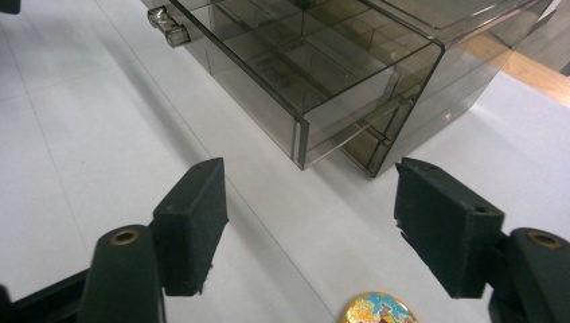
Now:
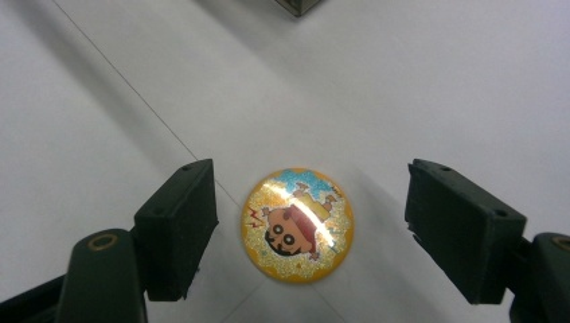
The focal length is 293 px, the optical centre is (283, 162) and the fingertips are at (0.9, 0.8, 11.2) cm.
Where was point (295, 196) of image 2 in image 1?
[382, 315]
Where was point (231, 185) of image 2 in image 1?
[328, 299]
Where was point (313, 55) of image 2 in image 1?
[384, 206]
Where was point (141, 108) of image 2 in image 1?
[260, 228]
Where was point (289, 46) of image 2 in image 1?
[366, 196]
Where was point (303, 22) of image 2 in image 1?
[374, 181]
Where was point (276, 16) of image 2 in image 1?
[356, 175]
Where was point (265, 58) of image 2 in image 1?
[349, 203]
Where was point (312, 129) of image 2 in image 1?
[387, 262]
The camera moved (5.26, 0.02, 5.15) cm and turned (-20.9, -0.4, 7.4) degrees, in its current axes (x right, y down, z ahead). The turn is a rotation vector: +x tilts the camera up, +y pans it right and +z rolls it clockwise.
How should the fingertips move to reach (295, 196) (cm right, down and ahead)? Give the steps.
Same point in image 1: (382, 315)
Lens distortion: small
With the camera's turn undone = (382, 315) rotated by (20.9, 0.4, -7.4) degrees = (385, 185)
Disparity in x = 385 - 295 = 90 px
Pixels from centre = 385 - 283 = 102 px
Depth = (focal length * move right - pixels from centre * move ahead) / disparity = (293 * 5.26 - 102 * 5.15) / 90 = (1541.18 - 525.3) / 90 = 1015.88 / 90 = 11.3 cm
Right of the camera = (x - centre x) * depth / focal length = (295 - 283) * 11.3 / 293 = 0.5 cm
Down from the camera = (y - centre y) * depth / focal length = (196 - 162) * 11.3 / 293 = 1.3 cm
Offset = (right, down, depth) - fingertips = (0.5, 1.3, 11.3) - (0.9, 0.8, 11.2) = (-0.4, 0.5, 0.1) cm
Between the fingers? yes
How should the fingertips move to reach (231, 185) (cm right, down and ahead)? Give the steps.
Same point in image 1: (328, 299)
Lens distortion: small
With the camera's turn undone = (328, 299) rotated by (20.9, 0.4, -7.4) degrees = (335, 177)
Disparity in x = 335 - 231 = 104 px
Pixels from centre = 335 - 283 = 52 px
Depth = (focal length * move right - pixels from centre * move ahead) / disparity = (293 * 5.26 - 52 * 5.15) / 104 = (1541.18 - 267.8) / 104 = 1273.38 / 104 = 12.2 cm
Right of the camera = (x - centre x) * depth / focal length = (231 - 283) * 12.2 / 293 = -2.2 cm
Down from the camera = (y - centre y) * depth / focal length = (185 - 162) * 12.2 / 293 = 1.0 cm
Offset = (right, down, depth) - fingertips = (-2.2, 1.0, 12.2) - (0.9, 0.8, 11.2) = (-3.1, 0.2, 1.0) cm
Between the fingers? maybe
